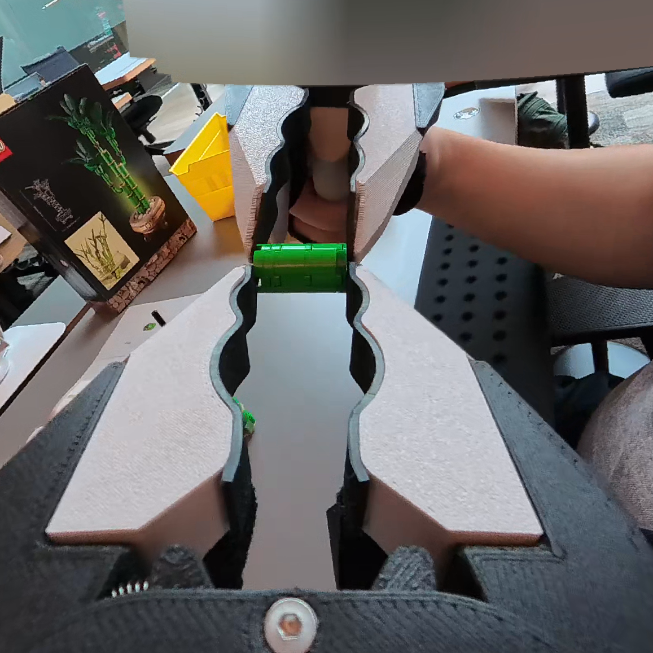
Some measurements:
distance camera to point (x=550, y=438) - 3 inches
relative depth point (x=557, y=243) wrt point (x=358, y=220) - 8 inches
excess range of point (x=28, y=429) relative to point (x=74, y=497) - 17 inches
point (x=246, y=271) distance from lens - 5 inches
